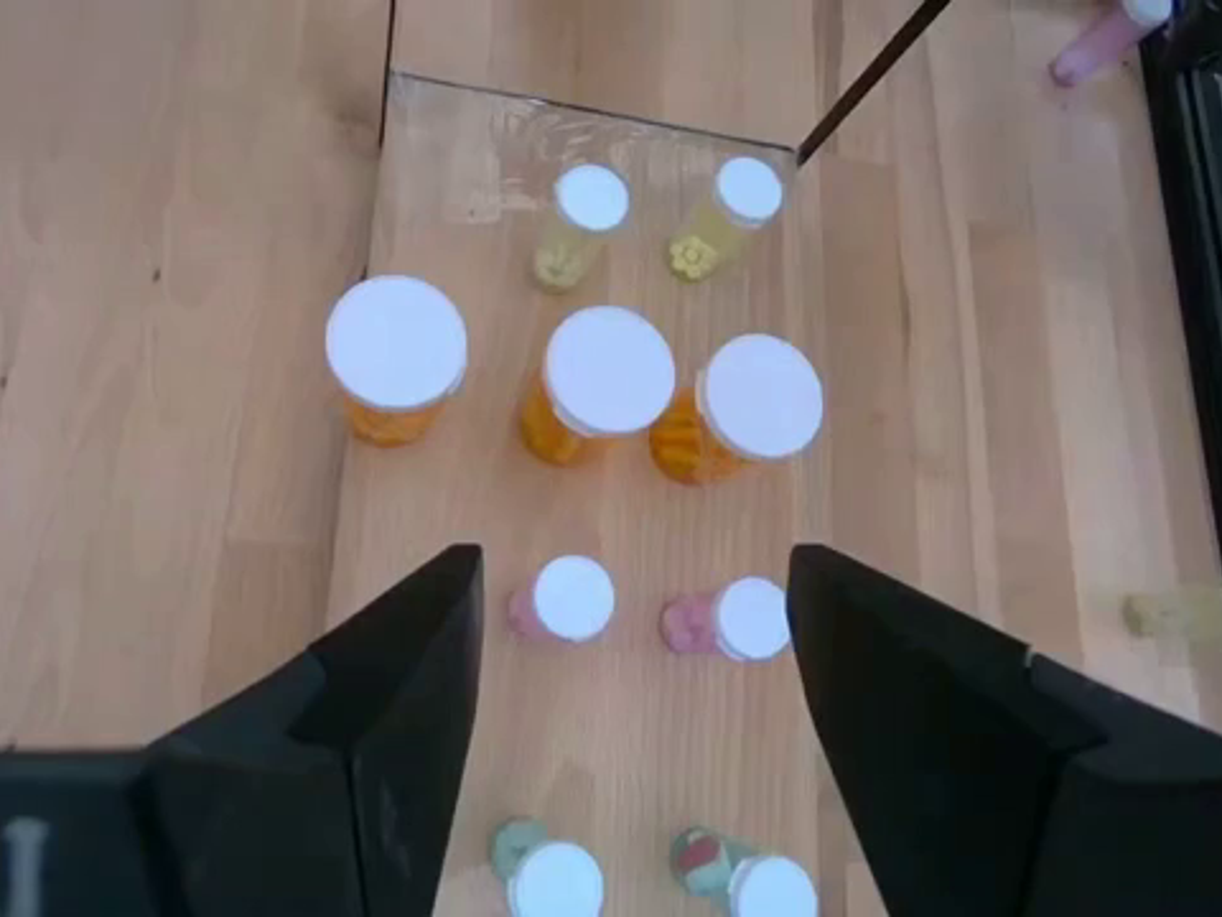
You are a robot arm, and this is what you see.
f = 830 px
Depth check: which is nearer the camera, the small pale yellow bottle at <742, 202> or the pink bottle at <726, 622>? the pink bottle
Does the small pale yellow bottle at <742, 202> surpass 1 centimetre in width? True or false? true
